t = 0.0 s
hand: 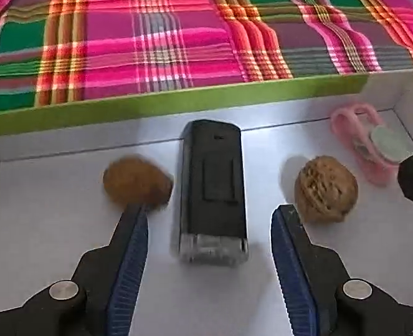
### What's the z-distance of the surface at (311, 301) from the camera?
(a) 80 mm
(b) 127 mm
(a)

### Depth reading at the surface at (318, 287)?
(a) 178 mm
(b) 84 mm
(b)

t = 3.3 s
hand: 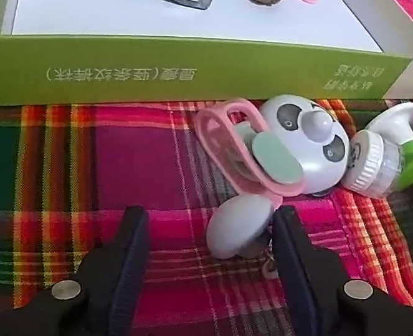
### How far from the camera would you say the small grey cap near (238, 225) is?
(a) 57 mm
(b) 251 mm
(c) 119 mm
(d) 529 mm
(c)

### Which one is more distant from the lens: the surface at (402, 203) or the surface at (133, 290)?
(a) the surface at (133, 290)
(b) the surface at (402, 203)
(b)

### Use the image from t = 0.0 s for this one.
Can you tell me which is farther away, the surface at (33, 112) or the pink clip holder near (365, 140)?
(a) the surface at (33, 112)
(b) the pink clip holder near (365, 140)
(b)

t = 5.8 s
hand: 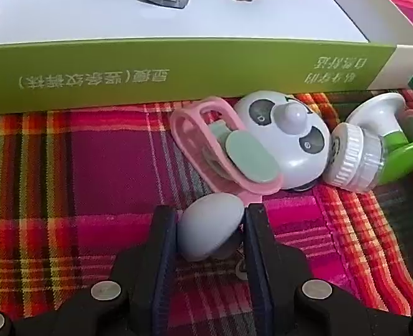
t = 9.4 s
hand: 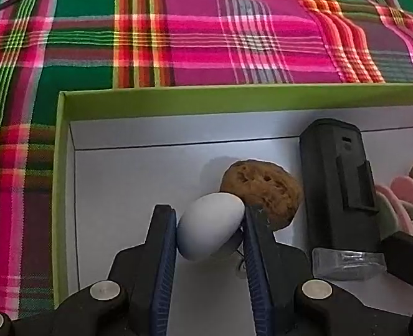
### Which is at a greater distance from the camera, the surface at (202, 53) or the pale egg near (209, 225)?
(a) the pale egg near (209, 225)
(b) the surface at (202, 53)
(b)

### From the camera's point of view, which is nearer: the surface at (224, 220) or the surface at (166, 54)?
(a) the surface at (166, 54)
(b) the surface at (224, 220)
(b)

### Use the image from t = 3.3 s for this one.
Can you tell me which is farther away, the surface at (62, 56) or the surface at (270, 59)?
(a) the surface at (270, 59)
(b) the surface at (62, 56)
(a)

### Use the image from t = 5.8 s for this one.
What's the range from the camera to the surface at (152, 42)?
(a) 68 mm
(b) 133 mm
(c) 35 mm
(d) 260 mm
(b)

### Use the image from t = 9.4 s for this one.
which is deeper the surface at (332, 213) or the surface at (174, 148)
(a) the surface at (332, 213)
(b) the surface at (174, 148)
(b)

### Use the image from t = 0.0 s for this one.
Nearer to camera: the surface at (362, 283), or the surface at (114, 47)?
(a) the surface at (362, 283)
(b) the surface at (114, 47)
(a)

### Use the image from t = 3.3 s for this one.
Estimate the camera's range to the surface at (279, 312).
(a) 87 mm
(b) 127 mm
(b)

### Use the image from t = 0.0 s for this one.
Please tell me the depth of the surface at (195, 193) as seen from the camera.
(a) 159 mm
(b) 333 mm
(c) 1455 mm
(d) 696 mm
(a)

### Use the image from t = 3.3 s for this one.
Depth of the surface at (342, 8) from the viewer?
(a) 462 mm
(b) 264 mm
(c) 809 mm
(b)

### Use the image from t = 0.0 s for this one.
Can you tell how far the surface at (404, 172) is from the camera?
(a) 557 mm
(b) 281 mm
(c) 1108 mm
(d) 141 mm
(d)

